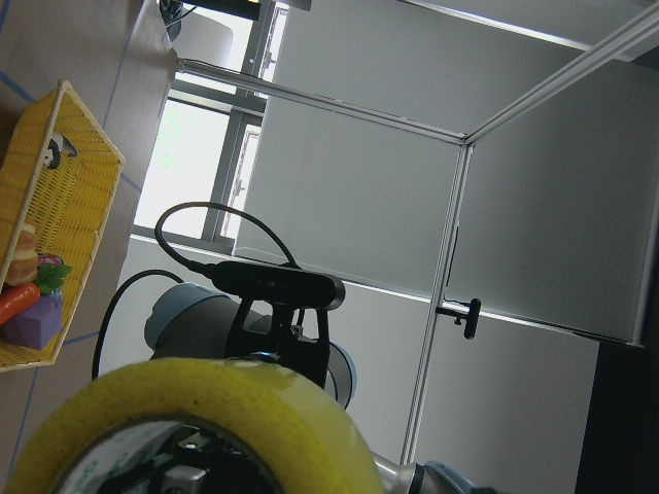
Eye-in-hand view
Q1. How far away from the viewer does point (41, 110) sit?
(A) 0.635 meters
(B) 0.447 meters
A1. (A)

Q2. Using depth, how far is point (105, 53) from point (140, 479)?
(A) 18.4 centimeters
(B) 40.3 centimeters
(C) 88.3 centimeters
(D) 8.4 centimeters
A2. (C)

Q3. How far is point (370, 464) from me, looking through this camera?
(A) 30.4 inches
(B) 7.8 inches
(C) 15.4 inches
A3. (B)

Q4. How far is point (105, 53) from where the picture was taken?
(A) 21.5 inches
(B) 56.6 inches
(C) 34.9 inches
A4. (C)

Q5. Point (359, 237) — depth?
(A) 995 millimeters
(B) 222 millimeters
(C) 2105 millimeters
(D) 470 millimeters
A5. (C)

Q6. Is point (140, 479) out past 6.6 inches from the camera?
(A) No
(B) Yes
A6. (B)

